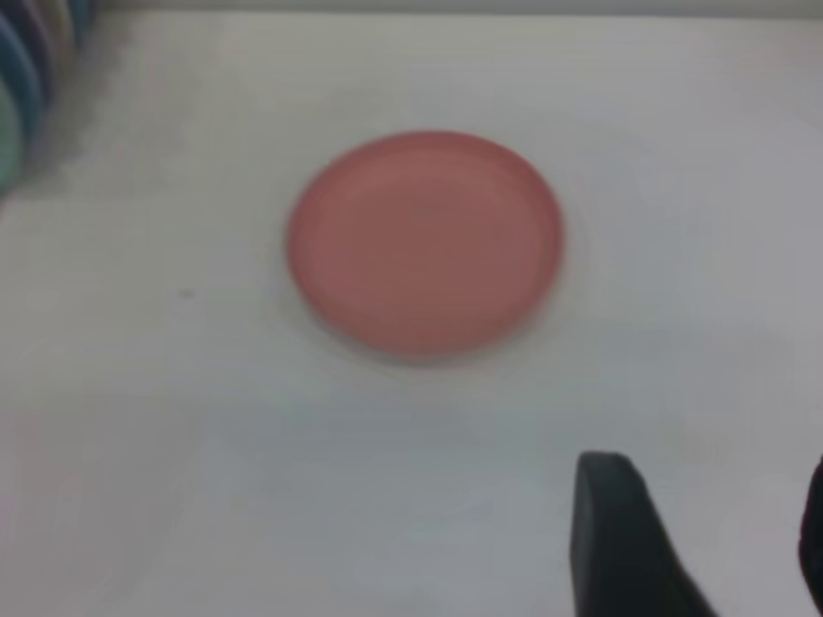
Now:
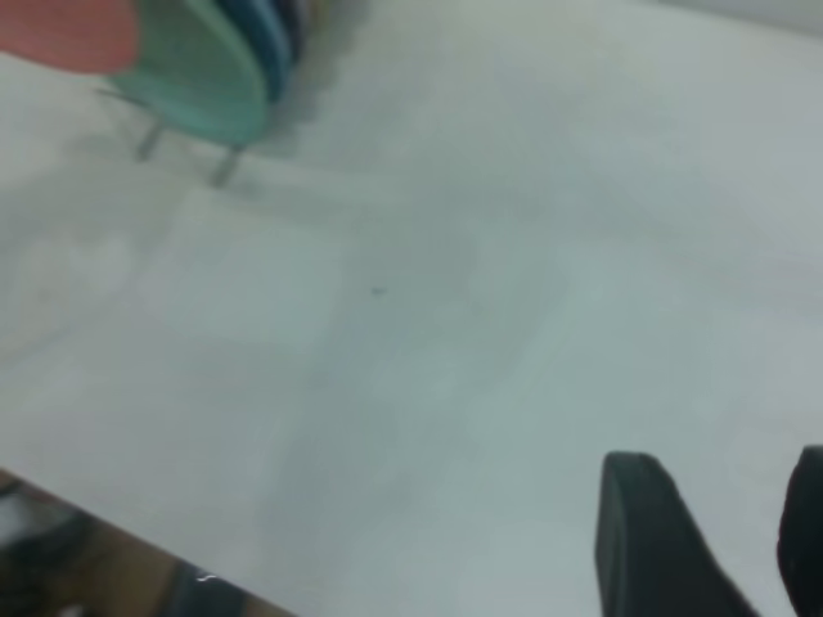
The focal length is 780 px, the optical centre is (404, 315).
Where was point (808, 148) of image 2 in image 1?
[582, 78]
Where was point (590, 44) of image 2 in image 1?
[366, 36]
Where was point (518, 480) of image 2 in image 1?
[391, 422]
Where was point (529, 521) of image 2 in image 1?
[411, 459]
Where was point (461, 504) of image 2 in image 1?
[334, 463]
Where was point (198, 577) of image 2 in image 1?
out of view
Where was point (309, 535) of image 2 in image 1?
[163, 546]
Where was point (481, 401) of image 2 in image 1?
[334, 358]
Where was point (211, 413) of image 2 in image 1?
[21, 448]
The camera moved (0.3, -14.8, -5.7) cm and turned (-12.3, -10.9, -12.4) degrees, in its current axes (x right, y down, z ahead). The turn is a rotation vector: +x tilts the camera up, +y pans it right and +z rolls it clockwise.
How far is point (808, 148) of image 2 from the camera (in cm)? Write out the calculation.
In image 1: (582, 78)
Lens distortion: small
Corrected for the turn = (582, 78) rotated by (12.3, 10.9, 12.4) degrees = (849, -76)
Disparity in y = -76 - 148 = -224 px
Pixels from centre = -76 - 315 = -391 px
Depth = (focal length * move down - pixels from centre * move ahead) / disparity = (780 * (-14.8) - (-391) * (-5.7)) / (-224) = (-11544 - 2228.7) / (-224) = -13772.7 / (-224) = 61.5 cm
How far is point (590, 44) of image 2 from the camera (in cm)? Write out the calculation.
In image 1: (366, 36)
Lens distortion: small
Corrected for the turn = (366, 36) rotated by (12.3, 10.9, 12.4) degrees = (608, -163)
Disparity in y = -163 - 44 = -207 px
Pixels from centre = -163 - 315 = -478 px
Depth = (focal length * move down - pixels from centre * move ahead) / disparity = (780 * (-14.8) - (-478) * (-5.7)) / (-207) = (-11544 - 2724.6) / (-207) = -14268.6 / (-207) = 68.9 cm
